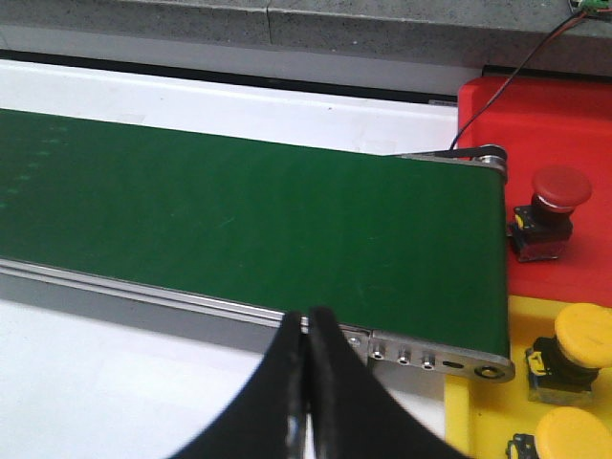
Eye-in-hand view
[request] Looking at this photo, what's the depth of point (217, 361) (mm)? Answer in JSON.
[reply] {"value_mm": 342}
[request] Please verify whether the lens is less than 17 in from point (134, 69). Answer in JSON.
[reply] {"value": false}
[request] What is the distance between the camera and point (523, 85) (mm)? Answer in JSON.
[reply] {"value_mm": 471}
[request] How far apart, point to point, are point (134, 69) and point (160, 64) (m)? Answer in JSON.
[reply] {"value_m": 0.038}
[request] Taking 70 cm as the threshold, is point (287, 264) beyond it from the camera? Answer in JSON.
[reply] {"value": false}
